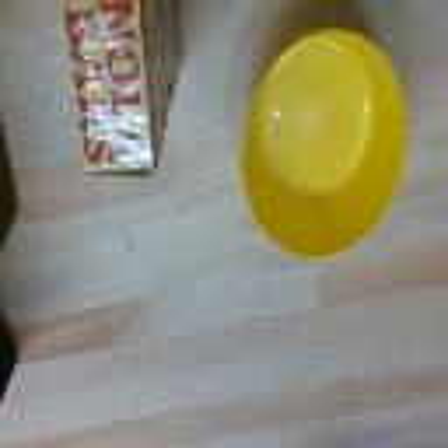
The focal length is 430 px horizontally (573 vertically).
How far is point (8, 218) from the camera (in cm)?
33.3
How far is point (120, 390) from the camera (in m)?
0.400
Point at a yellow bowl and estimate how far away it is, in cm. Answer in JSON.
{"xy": [327, 138], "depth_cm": 32.0}
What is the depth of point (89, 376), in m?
0.394
